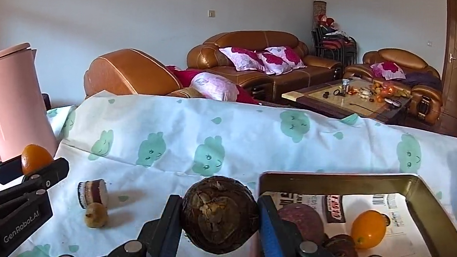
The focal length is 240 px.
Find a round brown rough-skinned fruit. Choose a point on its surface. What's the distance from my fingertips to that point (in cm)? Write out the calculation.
Where the fingertips would meet: at (220, 205), depth ~ 12.9 cm
Round brown rough-skinned fruit: at (220, 214), depth ~ 10.0 cm
Forward = object depth - fingertip depth = 10.0 - 12.9 = -2.9 cm
Right of the fingertips ~ 0.0 cm
Down from the fingertips ~ -0.4 cm
Distance = sqrt(forward**2 + right**2 + down**2) = sqrt((-2.9)**2 + 0.0**2 + (-0.4)**2) = 2.9 cm
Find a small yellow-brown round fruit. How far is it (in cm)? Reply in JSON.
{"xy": [95, 215], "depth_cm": 21.4}
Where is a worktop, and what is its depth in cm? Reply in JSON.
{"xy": [177, 153], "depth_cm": 34.1}
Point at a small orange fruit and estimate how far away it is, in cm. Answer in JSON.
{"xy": [368, 229], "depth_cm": 17.0}
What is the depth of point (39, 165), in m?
0.155
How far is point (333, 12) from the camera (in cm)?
356.8
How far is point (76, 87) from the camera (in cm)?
200.2
